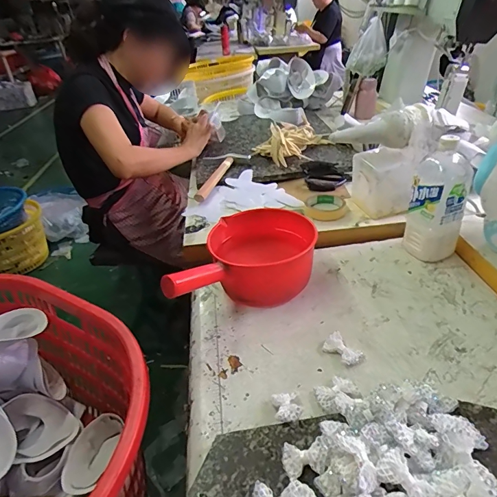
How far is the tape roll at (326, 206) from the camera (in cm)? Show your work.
Edges: (304, 208), (348, 208)
True size ≈ 9.8 cm
Apparent size = 348 - 304 = 44 px
Focal length ≈ 380 px
Depth = focal length · true size / apparent size = 380 · 9.8 / 44 = 84.6 cm
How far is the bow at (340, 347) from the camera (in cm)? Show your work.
Edges: (328, 336), (359, 363)
True size ≈ 5.9 cm
Apparent size = √((359 - 328)² + (363 - 336)²) = 41 px
Depth = focal length · true size / apparent size = 380 · 5.9 / 41 = 54.7 cm
